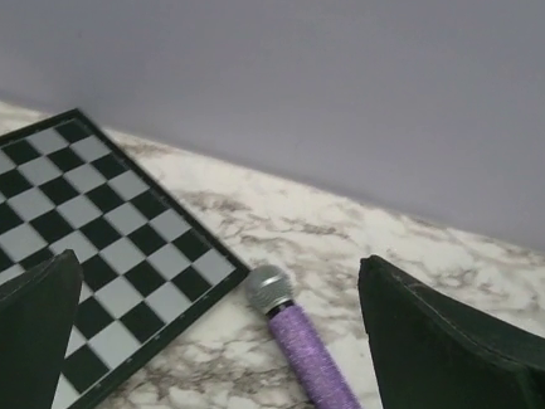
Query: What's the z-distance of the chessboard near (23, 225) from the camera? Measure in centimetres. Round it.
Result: 49
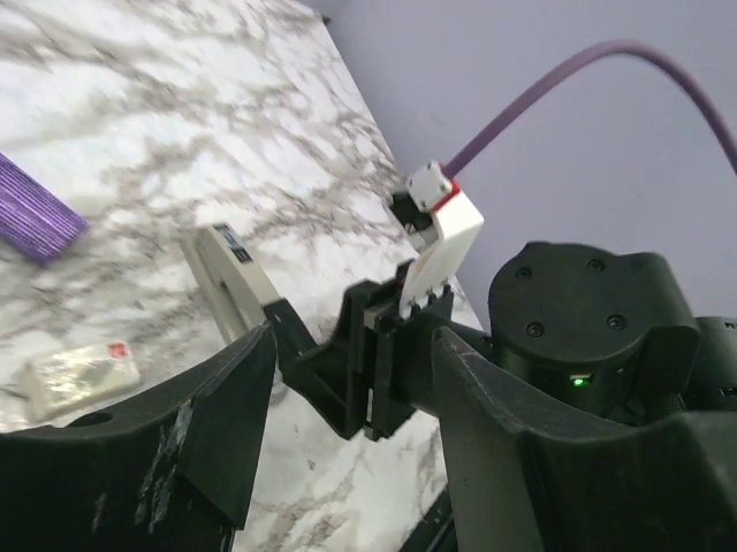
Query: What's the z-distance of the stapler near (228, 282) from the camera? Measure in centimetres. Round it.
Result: 35
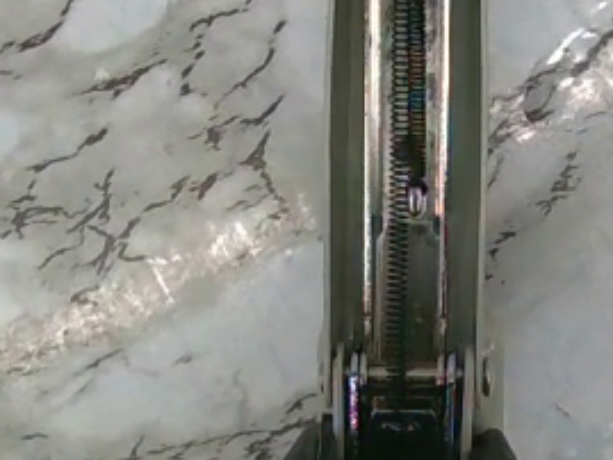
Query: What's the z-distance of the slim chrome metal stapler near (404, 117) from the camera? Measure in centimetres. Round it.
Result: 13
